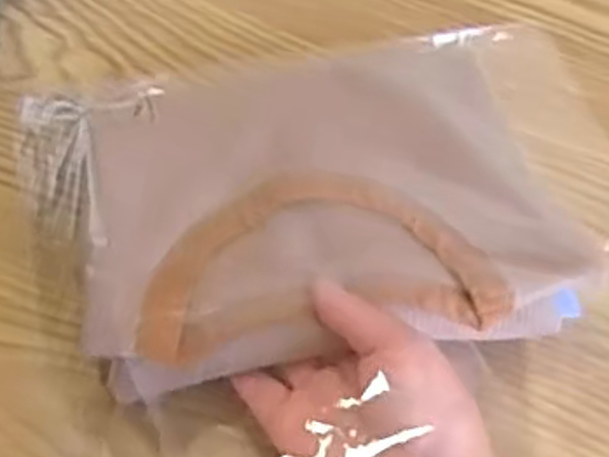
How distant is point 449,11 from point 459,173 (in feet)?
0.51

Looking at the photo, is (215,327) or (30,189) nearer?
(215,327)

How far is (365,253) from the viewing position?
0.42m

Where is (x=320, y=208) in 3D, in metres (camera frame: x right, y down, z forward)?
(0.007, -0.009, 0.440)

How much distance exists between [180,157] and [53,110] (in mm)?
88

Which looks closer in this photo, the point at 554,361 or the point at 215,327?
the point at 215,327

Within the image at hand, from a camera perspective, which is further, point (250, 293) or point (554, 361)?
point (554, 361)

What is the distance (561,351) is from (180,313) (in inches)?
6.89

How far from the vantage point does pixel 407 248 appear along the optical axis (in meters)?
0.42

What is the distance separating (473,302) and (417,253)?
0.03 meters

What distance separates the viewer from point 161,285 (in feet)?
1.35

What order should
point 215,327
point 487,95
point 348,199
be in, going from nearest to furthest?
point 215,327 → point 348,199 → point 487,95

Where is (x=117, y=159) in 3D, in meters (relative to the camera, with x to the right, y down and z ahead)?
(-0.086, -0.032, 0.464)

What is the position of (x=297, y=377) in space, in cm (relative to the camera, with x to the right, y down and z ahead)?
(-0.3, 6.2, 41.6)

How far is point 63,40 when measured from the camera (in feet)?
1.87

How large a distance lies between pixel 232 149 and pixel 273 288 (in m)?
0.08

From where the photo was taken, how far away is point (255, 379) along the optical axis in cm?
41.8

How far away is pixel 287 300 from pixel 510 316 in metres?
0.09

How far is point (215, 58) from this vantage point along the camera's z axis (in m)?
0.55

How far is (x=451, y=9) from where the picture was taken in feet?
1.93

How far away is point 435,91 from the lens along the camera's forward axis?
1.627ft

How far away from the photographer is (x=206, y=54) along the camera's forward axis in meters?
0.56

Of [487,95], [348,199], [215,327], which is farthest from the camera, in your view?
[487,95]
